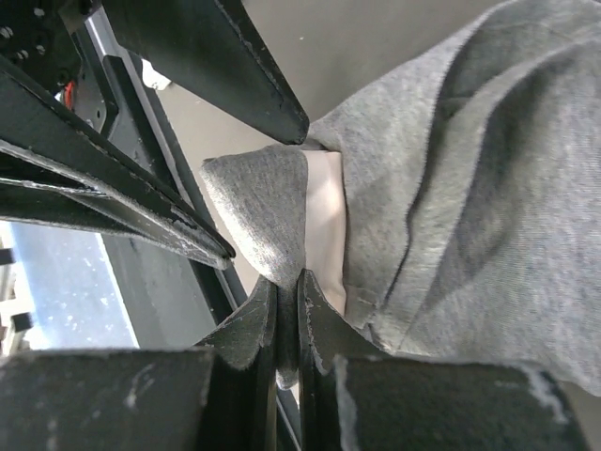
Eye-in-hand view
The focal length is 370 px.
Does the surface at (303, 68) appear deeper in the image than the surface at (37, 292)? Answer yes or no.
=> No
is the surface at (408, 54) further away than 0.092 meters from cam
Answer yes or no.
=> Yes
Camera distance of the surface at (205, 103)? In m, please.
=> It's 0.210 meters away.
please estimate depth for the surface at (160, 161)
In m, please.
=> It's roughly 0.264 meters from the lens.
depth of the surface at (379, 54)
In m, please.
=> About 0.133 meters from the camera.
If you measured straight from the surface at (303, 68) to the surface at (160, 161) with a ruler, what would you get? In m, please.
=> roughly 0.149 meters
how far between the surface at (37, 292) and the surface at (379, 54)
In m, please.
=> Roughly 0.606 meters in a straight line.
